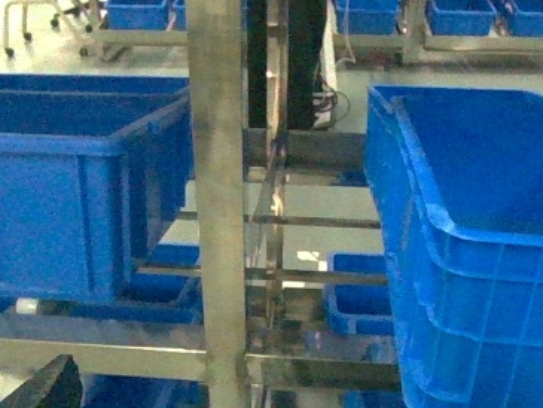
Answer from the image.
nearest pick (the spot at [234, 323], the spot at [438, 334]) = The spot at [438, 334].
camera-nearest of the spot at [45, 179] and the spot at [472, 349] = The spot at [472, 349].
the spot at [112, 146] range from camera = 554 millimeters.
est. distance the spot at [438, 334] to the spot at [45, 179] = 382 millimeters.
